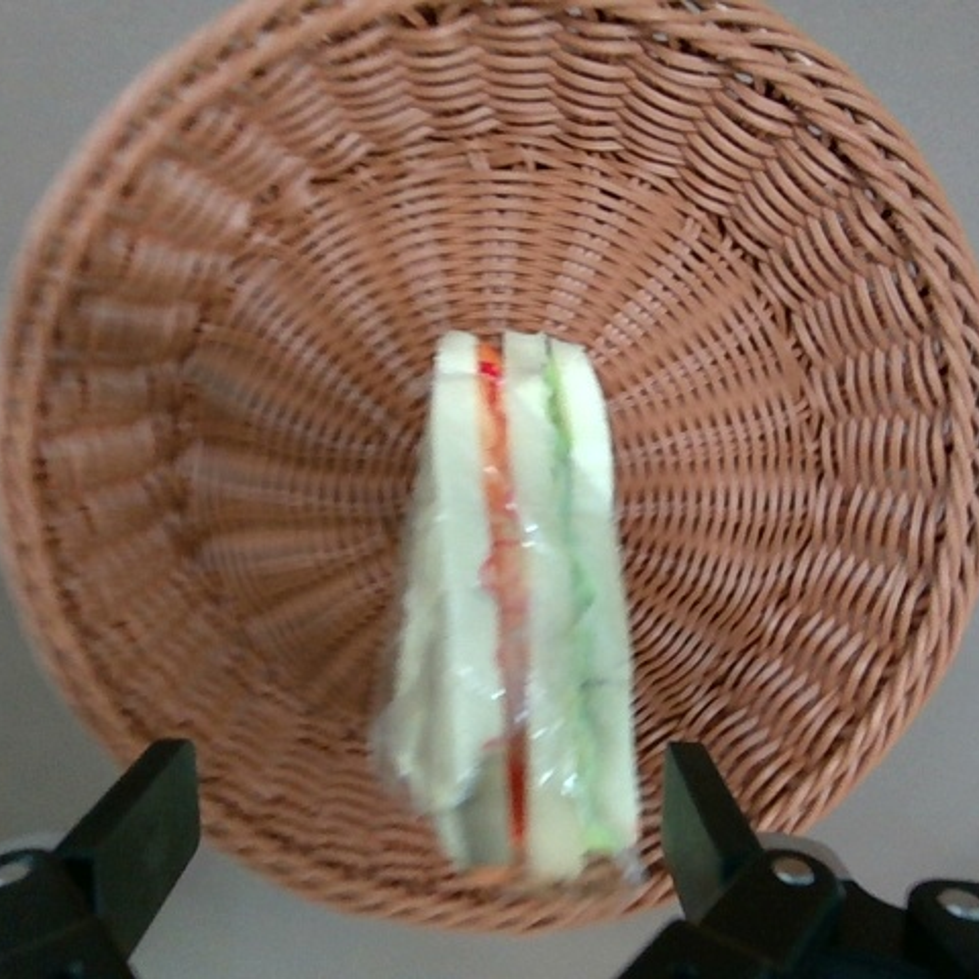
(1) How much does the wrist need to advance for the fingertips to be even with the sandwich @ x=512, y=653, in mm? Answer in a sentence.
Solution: The approach-axis offset between the TCP and the sandwich @ x=512, y=653 is 18 mm.
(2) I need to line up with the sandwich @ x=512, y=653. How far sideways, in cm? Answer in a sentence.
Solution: The sideways correction needed to align the end effector with the sandwich @ x=512, y=653 is 1.6 cm to the right.
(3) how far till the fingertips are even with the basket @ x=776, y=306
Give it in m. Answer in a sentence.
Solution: Depth-wise, along the approach, the basket @ x=776, y=306 lies in front of the fingers by 0.110 m.
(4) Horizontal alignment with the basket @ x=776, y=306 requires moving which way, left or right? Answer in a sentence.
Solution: The basket @ x=776, y=306 lies to the gripper's right.
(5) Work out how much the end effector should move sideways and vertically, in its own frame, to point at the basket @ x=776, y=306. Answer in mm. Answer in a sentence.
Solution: The in-plane displacement from the gripper axis to the basket @ x=776, y=306 amounts to 104 mm to the right and 98 mm up.
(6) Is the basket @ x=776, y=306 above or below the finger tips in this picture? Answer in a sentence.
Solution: The basket @ x=776, y=306 appears above the finger tips in the picture.
